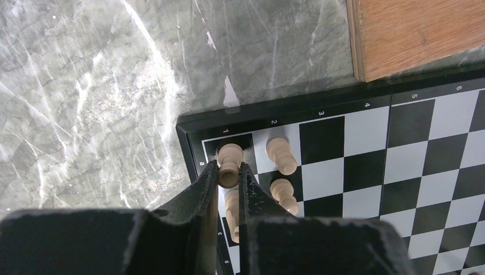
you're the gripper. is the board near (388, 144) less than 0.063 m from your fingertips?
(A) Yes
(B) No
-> (B) No
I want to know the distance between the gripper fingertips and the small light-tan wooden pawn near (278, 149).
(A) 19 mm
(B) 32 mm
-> (B) 32 mm
